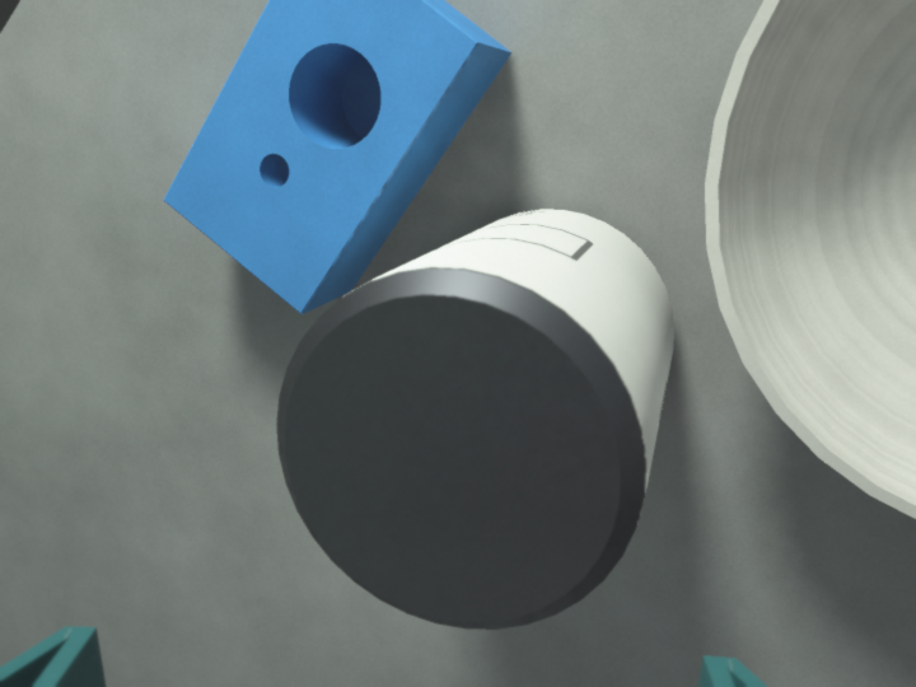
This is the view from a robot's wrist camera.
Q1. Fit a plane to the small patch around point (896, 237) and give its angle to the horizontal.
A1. 4°

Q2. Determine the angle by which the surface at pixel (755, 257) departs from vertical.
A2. 34°

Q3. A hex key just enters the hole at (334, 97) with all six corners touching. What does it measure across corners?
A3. 27 mm

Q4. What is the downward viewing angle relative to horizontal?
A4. 67°

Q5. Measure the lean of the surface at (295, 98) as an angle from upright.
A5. 1°

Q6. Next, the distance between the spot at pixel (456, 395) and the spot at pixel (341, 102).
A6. 140 mm

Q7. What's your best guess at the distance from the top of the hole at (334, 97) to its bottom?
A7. 34 mm

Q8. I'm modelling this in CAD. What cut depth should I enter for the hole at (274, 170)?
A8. 10 mm

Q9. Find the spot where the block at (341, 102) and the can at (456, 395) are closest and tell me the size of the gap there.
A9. 22 mm

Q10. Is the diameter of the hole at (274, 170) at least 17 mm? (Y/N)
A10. N

